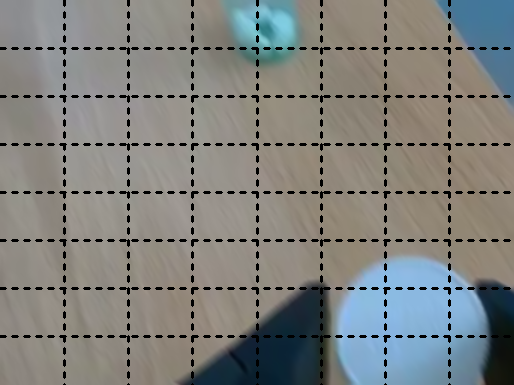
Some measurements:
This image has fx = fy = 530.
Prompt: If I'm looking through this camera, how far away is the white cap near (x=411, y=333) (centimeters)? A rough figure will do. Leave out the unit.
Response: 9

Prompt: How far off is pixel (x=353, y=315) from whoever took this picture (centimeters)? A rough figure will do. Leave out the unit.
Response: 9

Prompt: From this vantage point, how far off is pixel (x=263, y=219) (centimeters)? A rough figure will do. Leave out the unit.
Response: 16

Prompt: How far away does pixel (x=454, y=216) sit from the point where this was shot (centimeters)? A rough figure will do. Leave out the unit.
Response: 15

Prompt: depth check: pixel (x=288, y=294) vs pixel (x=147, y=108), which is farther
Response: pixel (x=147, y=108)

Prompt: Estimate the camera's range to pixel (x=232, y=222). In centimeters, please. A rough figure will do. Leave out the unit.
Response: 16

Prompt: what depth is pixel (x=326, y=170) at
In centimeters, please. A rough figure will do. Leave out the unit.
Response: 16

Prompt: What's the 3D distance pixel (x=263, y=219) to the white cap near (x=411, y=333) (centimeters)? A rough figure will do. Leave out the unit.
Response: 8

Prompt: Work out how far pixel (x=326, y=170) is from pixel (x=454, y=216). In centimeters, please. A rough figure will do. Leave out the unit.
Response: 4

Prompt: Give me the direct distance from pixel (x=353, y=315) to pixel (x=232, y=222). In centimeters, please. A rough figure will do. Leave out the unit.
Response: 8

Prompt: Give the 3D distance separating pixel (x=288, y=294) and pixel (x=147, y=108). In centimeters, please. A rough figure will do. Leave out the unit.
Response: 7

